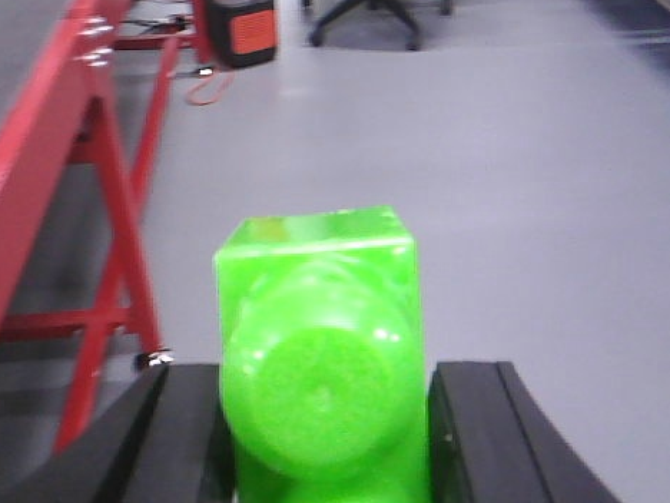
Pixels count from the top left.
Q1. Please give distance of the point at 534,175 from the green block near 315,295.
A. 7.53 m
B. 4.89 m
C. 3.18 m
D. 2.06 m
A1. D

Q2. Guess how far the green block near 315,295 is from the lens.
A. 0.05 m
B. 0.03 m
C. 0.10 m
A2. C

Q3. The point at 433,460 and the point at 656,440: which one is nearer to the camera?
A. the point at 433,460
B. the point at 656,440
A3. A

Q4. Is the point at 2,444 or the point at 534,175 the nearer one?
A. the point at 534,175
B. the point at 2,444
A4. B

Q5. Taking the point at 10,121 as the reference, how far behind it is the point at 441,321 in depth?
A. 1.99 m
B. 1.29 m
C. 0.84 m
A5. C

Q6. If I'm looking through this camera, how far away is the point at 307,131?
A. 4.29 m
B. 2.26 m
C. 1.19 m
A6. B

